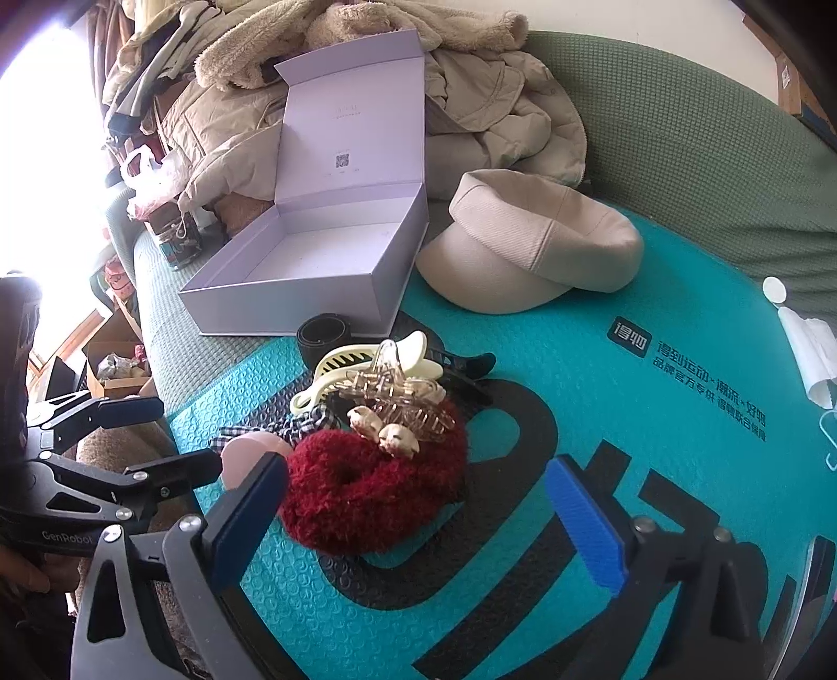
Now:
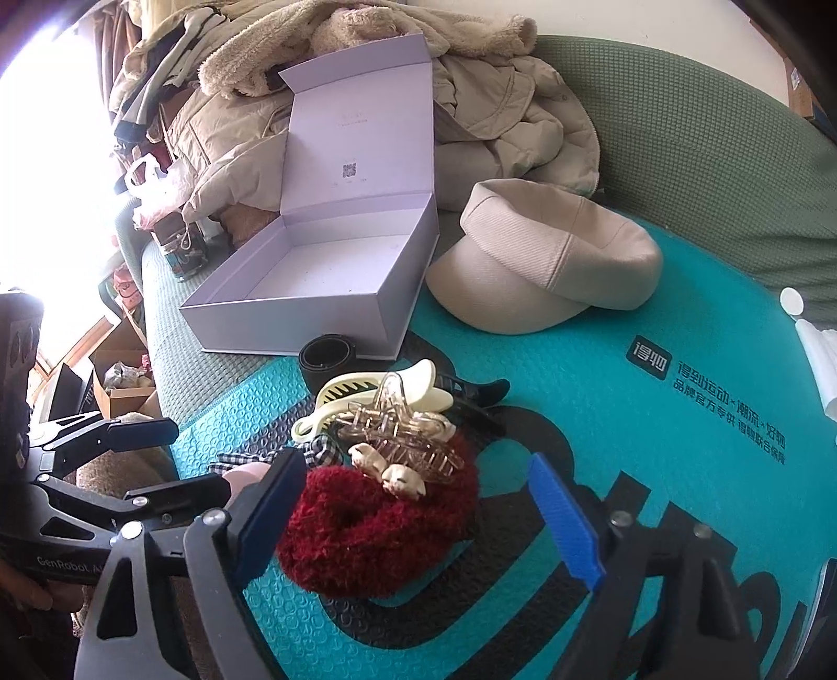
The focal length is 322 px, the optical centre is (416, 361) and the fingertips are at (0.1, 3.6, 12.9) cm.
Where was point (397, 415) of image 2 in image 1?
[392, 377]
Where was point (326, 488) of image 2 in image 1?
[327, 449]
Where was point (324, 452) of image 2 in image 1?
[323, 419]
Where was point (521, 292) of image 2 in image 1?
[506, 274]
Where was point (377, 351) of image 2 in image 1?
[371, 330]
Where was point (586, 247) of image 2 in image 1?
[569, 233]
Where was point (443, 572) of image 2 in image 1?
[436, 533]
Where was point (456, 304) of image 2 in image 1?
[445, 286]
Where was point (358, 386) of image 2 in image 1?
[354, 357]
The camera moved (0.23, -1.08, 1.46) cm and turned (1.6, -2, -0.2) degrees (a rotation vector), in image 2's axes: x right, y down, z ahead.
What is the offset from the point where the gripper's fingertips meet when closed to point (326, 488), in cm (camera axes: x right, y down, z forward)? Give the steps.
Match in image 1: (327, 449)
Lens distortion: too large to triangulate
Depth ≈ 13.0 cm
Right of the camera ≈ -4.0 cm
Down from the camera ≈ 5.6 cm
Offset = (right, down, depth) − fingertips = (-4.0, 5.6, 13.0) − (0.1, 3.6, 12.9) = (-4.1, 2.0, 0.1) cm
If I closed now, would that point be between the fingertips? no
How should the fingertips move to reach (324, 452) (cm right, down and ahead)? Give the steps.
Match in image 1: (323, 419)
Lens distortion: too large to triangulate
Depth ≈ 16.3 cm
Right of the camera ≈ -4.9 cm
Down from the camera ≈ 4.9 cm
Offset = (right, down, depth) − fingertips = (-4.9, 4.9, 16.3) − (0.1, 3.6, 12.9) = (-5.0, 1.3, 3.4) cm
If I closed now, would that point be between the fingertips? no
